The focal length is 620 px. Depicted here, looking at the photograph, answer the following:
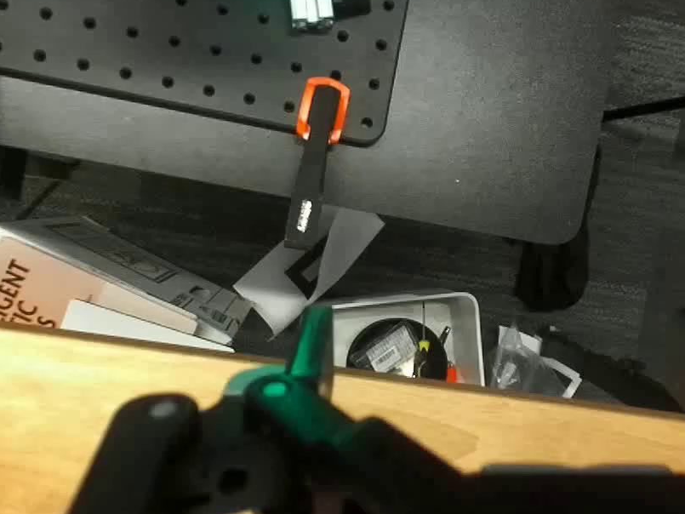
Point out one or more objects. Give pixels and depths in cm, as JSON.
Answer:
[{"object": "white bin", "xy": [469, 330], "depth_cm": 120.4}]

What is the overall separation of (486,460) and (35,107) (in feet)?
1.280

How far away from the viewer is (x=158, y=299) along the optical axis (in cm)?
76.8

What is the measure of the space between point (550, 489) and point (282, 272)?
4.015 feet

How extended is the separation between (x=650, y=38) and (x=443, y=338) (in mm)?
846

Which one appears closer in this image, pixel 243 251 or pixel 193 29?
pixel 193 29

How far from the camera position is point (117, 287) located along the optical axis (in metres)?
0.714

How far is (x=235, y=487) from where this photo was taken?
116 mm

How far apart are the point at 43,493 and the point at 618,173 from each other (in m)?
1.363

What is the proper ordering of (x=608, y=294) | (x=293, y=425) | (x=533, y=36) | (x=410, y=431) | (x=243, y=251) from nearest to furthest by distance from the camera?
1. (x=293, y=425)
2. (x=410, y=431)
3. (x=533, y=36)
4. (x=243, y=251)
5. (x=608, y=294)

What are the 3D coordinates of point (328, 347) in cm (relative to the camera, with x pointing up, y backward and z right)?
(-2.0, -13.8, -0.3)

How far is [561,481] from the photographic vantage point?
0.092m

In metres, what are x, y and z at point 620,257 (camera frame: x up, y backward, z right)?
(-0.001, -1.443, 0.661)

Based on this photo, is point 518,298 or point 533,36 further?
point 518,298

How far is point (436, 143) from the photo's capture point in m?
0.462

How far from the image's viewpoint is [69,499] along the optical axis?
0.408 metres

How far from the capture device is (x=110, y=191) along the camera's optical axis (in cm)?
131.0

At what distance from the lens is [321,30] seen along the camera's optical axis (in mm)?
426
